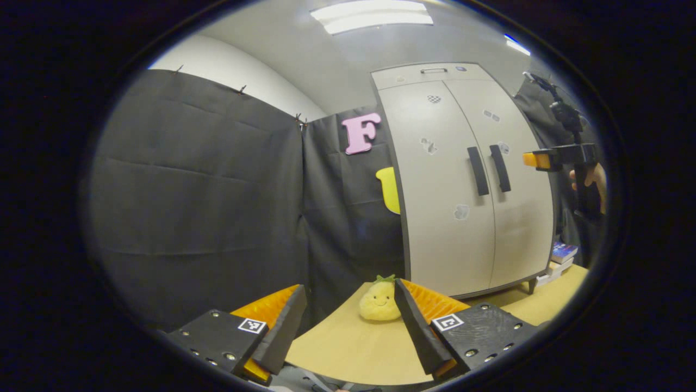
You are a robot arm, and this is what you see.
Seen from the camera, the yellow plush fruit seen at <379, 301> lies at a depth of 53.8 cm.
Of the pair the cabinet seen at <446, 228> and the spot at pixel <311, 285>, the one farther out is the spot at pixel <311, 285>.
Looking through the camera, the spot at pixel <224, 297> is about 52.1 cm away.
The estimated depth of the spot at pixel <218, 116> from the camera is 64.0 cm.
